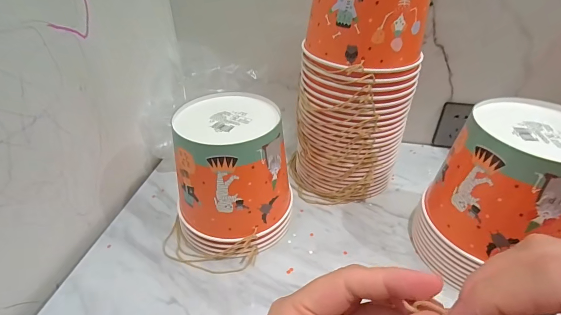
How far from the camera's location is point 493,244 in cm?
33.2

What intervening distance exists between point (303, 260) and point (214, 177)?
16.4cm

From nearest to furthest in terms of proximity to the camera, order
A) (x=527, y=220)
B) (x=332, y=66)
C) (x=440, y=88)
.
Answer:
(x=527, y=220) < (x=332, y=66) < (x=440, y=88)

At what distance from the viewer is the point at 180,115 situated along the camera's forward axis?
0.381 meters

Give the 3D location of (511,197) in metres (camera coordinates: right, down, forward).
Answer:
(0.222, 0.038, 0.306)

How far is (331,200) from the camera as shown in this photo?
49.9cm

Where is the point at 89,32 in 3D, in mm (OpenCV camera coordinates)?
(-242, -158, 404)

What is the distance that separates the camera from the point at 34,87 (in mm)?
335

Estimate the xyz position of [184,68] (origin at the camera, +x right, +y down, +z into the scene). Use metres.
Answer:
(-0.185, -0.171, 0.615)

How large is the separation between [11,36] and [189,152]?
0.660 ft

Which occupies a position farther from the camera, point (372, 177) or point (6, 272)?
point (372, 177)

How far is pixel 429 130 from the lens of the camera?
61.0cm

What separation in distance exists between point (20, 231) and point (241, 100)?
0.286 m

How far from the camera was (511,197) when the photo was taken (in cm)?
30.7

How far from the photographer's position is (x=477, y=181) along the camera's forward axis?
327 mm

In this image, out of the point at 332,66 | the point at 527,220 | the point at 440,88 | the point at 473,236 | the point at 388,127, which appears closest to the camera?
the point at 527,220

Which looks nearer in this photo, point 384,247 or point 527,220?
point 527,220

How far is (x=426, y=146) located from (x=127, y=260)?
1.796ft

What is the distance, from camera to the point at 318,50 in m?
0.401

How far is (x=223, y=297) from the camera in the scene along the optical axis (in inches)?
14.86

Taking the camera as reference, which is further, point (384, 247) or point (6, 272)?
point (384, 247)

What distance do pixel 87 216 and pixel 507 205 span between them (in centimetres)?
49.9

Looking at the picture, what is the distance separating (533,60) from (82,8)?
26.16 inches
